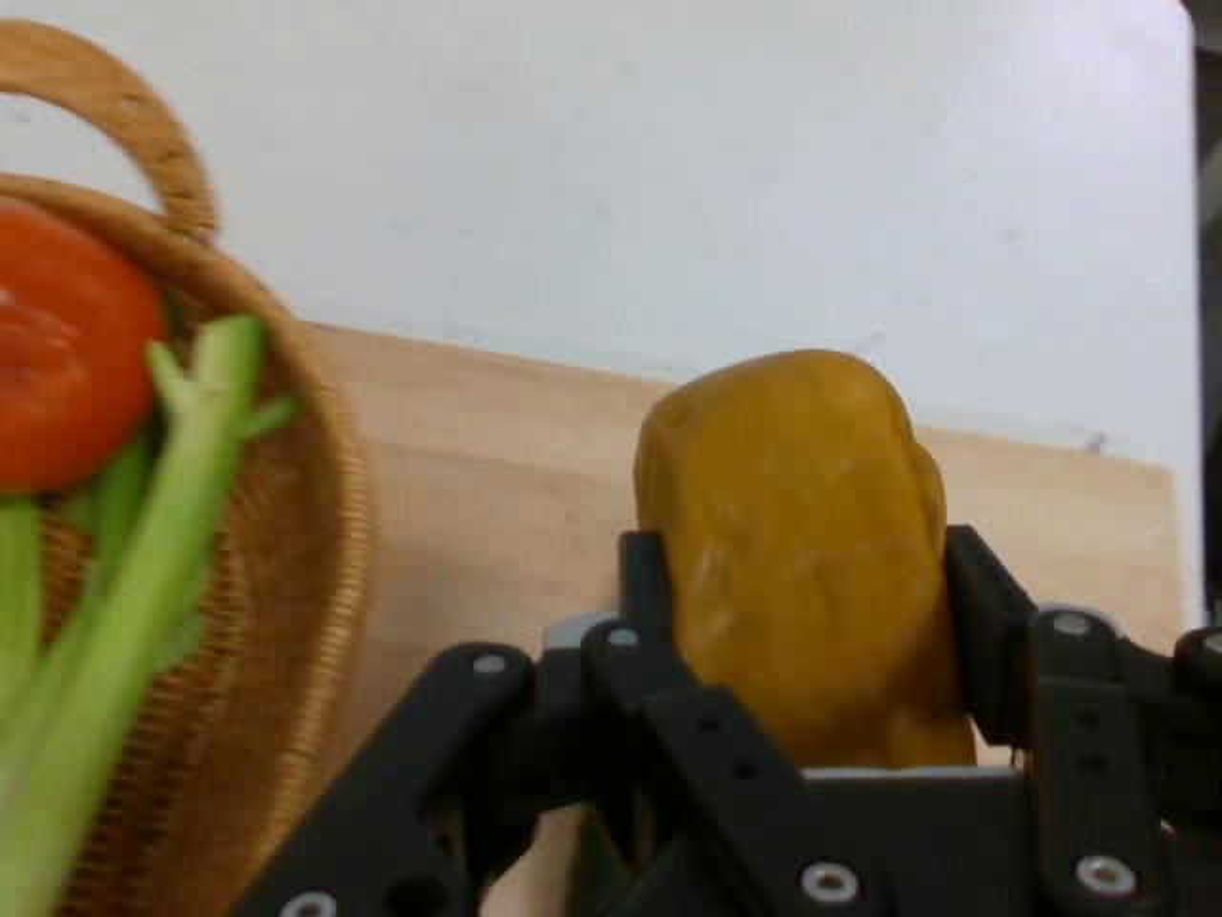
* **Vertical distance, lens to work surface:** 40.5 cm
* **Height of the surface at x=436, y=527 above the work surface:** 1.9 cm
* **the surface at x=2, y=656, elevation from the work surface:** 4.7 cm
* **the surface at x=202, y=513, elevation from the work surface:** 7.9 cm
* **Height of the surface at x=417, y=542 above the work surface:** 2.0 cm
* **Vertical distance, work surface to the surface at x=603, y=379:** 1.8 cm
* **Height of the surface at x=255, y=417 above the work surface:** 7.9 cm
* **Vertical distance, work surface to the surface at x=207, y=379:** 9.4 cm
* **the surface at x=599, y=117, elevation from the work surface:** 0.0 cm
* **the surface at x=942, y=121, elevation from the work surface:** 0.0 cm
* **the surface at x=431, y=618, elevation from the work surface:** 2.0 cm
